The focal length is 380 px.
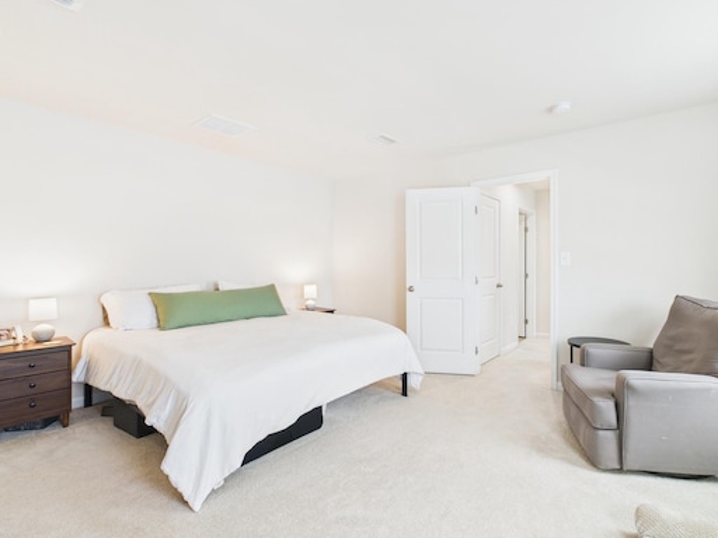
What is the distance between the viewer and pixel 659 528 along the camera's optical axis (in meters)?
1.51

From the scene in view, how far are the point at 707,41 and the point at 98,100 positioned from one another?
4.14 m

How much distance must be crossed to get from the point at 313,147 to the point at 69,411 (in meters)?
3.12

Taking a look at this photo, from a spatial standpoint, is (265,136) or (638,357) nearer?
(638,357)

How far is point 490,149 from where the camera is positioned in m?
4.11

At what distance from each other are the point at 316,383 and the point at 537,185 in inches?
197

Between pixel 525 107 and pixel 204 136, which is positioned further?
pixel 204 136

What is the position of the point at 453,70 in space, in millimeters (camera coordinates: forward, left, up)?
(2482, -635, 1306)

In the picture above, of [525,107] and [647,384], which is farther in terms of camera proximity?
[525,107]

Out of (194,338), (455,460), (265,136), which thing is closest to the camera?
(455,460)

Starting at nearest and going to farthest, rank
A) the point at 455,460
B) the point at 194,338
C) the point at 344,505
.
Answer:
the point at 344,505
the point at 455,460
the point at 194,338

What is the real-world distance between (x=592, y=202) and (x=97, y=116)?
4488mm

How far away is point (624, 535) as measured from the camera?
5.20 feet

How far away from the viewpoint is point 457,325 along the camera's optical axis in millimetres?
4134

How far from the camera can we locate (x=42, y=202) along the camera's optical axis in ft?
11.1

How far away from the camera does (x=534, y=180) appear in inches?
150

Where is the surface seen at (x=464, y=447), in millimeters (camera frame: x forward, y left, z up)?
(2453, -709, -1182)

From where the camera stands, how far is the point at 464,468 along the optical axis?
220 centimetres

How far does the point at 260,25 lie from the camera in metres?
2.12

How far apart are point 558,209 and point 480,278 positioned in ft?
3.71

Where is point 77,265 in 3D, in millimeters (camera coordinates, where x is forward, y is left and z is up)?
(3551, 2410, 27)

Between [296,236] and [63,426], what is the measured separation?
122 inches

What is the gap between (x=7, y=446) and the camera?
109 inches
